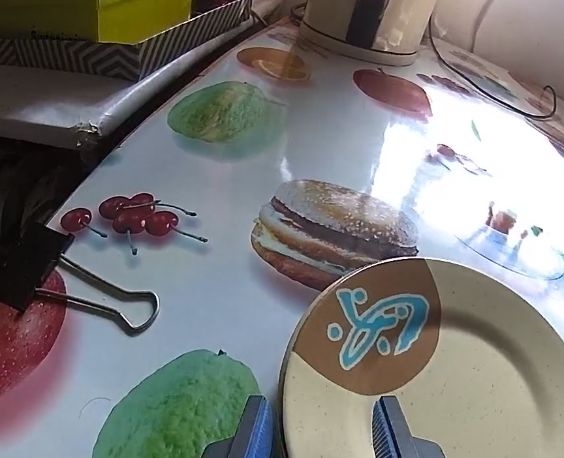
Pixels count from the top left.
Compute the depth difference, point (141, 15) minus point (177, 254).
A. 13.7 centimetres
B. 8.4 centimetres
A. 13.7 centimetres
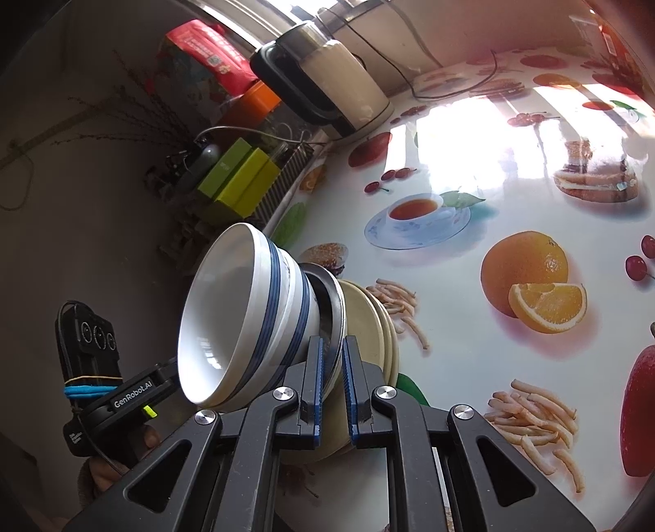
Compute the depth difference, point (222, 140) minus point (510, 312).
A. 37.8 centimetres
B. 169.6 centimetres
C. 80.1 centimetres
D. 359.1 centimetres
A. 37.8 centimetres
